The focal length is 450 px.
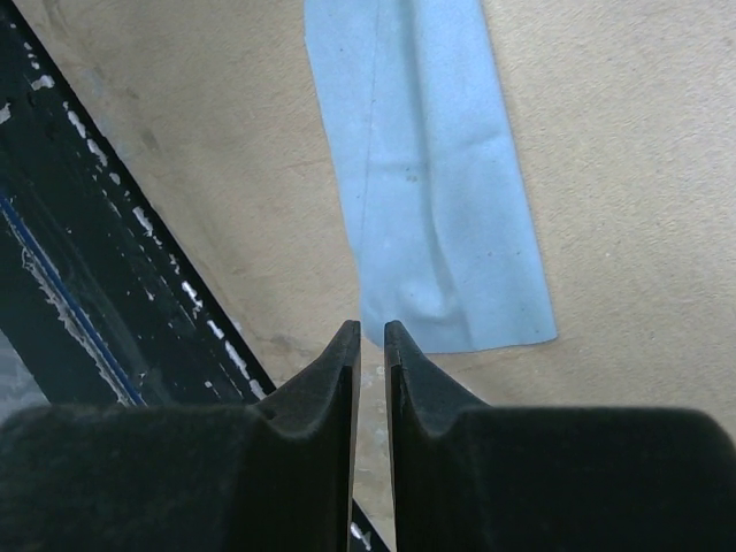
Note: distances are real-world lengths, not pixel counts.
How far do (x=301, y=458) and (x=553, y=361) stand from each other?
0.131 metres

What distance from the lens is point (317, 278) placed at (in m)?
0.178

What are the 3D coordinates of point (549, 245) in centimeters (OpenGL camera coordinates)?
(5.8, 1.2, -15.0)

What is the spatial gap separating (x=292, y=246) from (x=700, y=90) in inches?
5.60

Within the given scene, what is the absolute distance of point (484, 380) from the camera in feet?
0.545

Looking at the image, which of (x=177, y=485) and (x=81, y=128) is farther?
(x=81, y=128)

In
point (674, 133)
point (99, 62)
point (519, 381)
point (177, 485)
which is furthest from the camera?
point (99, 62)

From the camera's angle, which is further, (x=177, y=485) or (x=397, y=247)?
(x=397, y=247)

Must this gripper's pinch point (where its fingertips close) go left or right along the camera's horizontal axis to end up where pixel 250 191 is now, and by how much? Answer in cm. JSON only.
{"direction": "left", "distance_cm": 4.9}

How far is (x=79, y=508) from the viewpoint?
0.099 ft

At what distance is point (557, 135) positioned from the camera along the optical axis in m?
0.142

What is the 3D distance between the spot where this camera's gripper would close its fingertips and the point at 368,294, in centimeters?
2.6

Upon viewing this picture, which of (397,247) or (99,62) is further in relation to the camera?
(99,62)

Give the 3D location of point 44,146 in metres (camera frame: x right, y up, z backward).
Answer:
(-0.150, 0.061, -0.201)

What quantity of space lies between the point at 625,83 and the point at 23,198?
253 mm

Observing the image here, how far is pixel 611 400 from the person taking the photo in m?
0.154

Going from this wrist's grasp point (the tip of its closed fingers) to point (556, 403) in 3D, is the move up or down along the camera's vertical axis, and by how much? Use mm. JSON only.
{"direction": "down", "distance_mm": 27}

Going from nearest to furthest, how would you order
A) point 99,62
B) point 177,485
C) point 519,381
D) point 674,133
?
point 177,485 → point 674,133 → point 519,381 → point 99,62

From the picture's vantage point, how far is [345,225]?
170 millimetres

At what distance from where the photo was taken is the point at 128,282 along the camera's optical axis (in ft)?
0.664

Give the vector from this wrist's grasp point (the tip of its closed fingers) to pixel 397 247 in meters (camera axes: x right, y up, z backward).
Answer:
(0.009, 0.028, -0.015)

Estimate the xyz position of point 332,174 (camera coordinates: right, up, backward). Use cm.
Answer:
(-1.6, 4.0, -16.7)

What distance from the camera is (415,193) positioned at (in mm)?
159

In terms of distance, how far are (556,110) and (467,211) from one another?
0.135ft

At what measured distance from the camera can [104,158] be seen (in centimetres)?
19.4

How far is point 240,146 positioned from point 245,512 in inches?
6.41

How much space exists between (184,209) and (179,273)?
2.7cm
